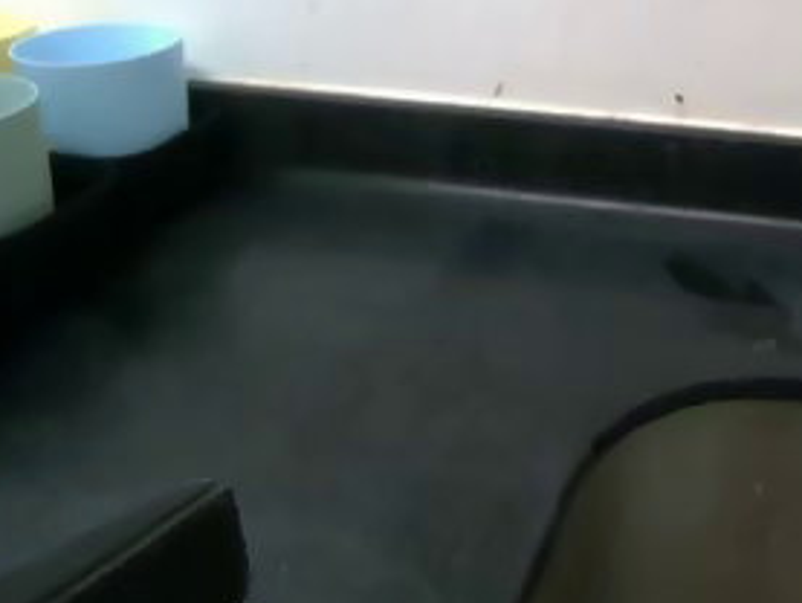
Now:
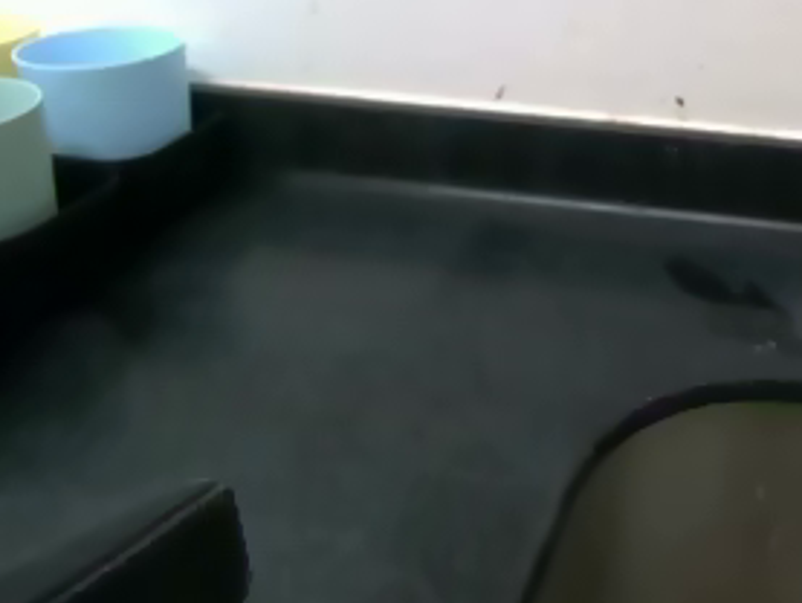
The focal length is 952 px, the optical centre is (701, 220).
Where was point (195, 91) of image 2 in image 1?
[193, 88]
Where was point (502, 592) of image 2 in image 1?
[500, 590]
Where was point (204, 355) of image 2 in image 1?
[201, 352]
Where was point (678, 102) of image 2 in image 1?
[678, 100]
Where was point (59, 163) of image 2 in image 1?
[56, 160]
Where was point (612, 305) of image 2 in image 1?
[611, 303]
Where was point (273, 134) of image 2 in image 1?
[271, 131]
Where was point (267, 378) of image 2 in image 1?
[265, 375]
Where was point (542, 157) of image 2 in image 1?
[541, 155]
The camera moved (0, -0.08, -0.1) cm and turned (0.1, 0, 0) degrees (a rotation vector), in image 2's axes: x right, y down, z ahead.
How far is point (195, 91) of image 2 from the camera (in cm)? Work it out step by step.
Match in image 1: (193, 88)
Lens distortion: small
Corrected for the turn = (193, 88) rotated by (-0.1, 0, 0) degrees = (193, 90)
Disparity in x = 193 - 195 = -2 px, too small to triangulate
Estimated depth ≈ 53.2 cm
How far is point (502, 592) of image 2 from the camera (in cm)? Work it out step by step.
Match in image 1: (500, 590)
Lens distortion: small
Corrected for the turn = (500, 590) rotated by (-0.1, 0, 0) degrees = (500, 592)
Disparity in x = 500 - 502 = -2 px, too small to triangulate
Estimated depth ≈ 29.4 cm
